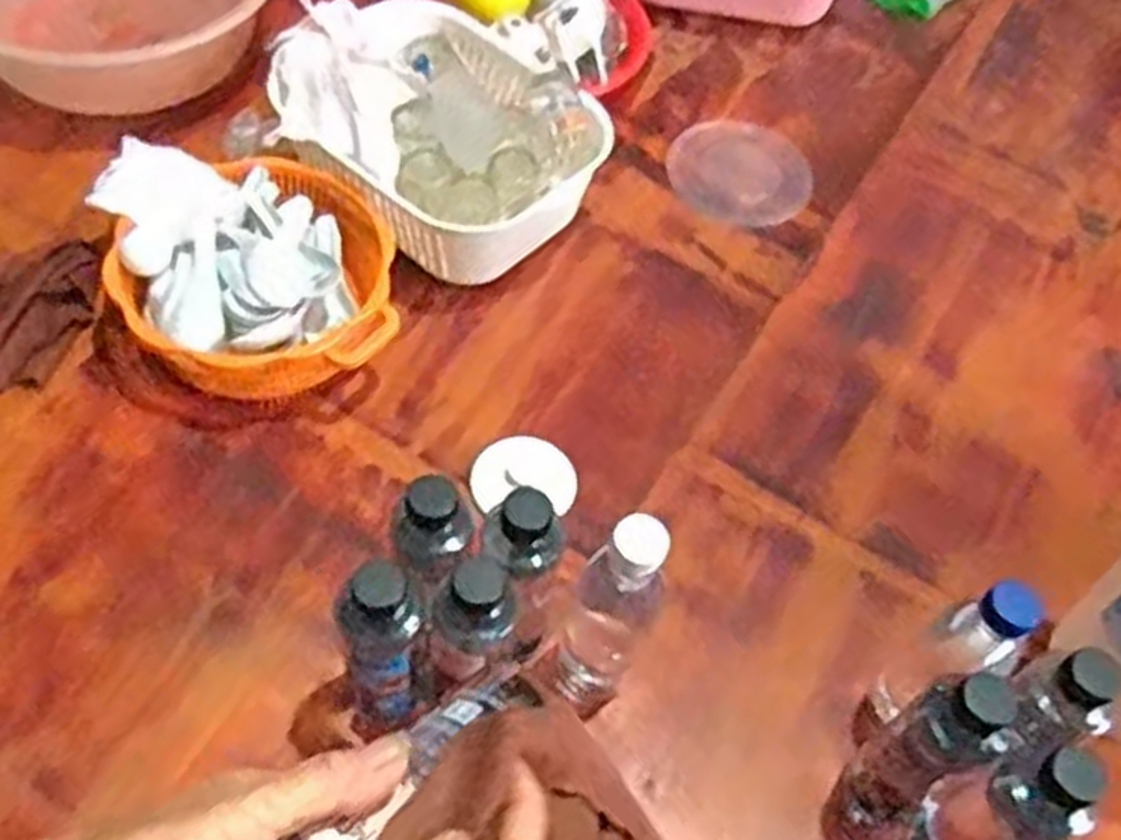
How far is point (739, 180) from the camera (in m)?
1.119
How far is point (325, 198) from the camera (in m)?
0.863
